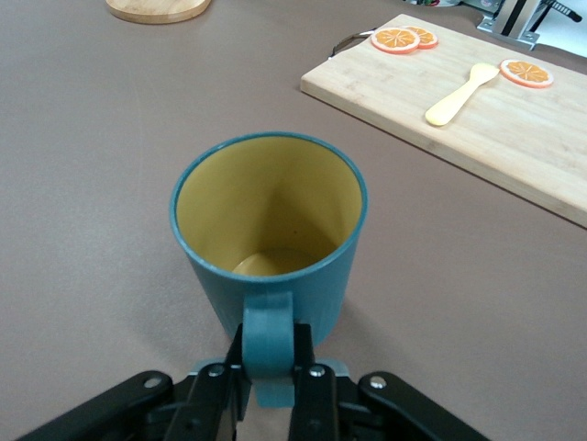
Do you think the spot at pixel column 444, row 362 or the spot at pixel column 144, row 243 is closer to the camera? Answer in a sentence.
Of the spot at pixel column 444, row 362 and the spot at pixel column 144, row 243, the lower depth value goes to the spot at pixel column 444, row 362.
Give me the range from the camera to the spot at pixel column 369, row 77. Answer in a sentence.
From the lens, the spot at pixel column 369, row 77 is about 15.0 inches away.
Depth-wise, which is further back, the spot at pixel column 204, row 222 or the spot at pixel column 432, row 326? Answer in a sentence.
Between the spot at pixel column 432, row 326 and the spot at pixel column 204, row 222, the one that lies farther from the camera is the spot at pixel column 432, row 326.
